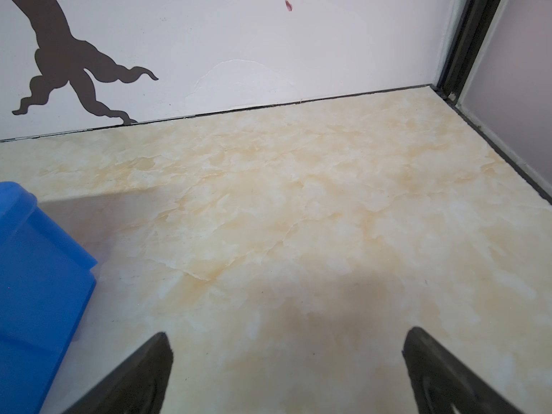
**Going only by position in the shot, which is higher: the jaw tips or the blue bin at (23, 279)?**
The blue bin at (23, 279).

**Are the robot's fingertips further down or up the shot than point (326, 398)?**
Up.

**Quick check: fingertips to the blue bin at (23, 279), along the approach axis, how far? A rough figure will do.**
Around 2 inches.

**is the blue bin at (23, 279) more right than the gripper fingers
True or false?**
False.

